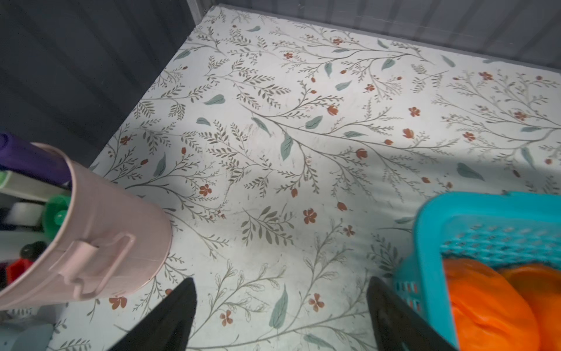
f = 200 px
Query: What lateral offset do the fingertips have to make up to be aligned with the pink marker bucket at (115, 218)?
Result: Maybe 119 mm left.
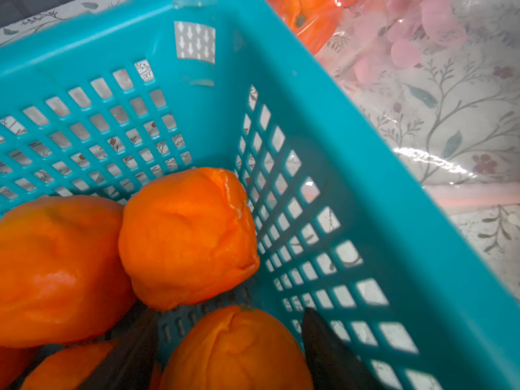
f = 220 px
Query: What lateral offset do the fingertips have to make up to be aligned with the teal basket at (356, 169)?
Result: Maybe 32 mm right.
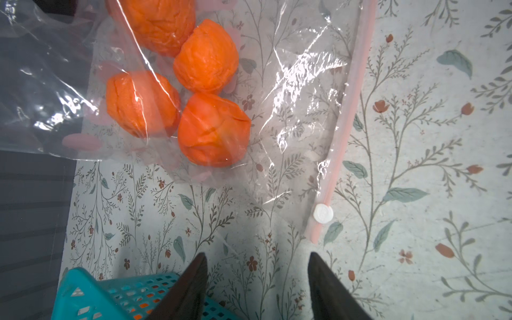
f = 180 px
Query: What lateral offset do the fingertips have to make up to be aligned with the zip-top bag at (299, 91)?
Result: Maybe 49 mm right.
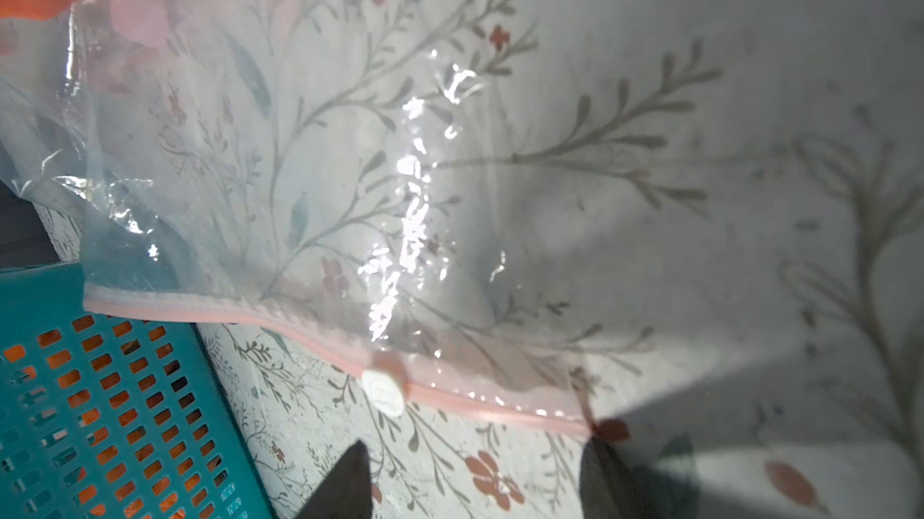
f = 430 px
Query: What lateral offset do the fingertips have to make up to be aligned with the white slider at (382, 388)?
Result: Maybe 36 mm left.
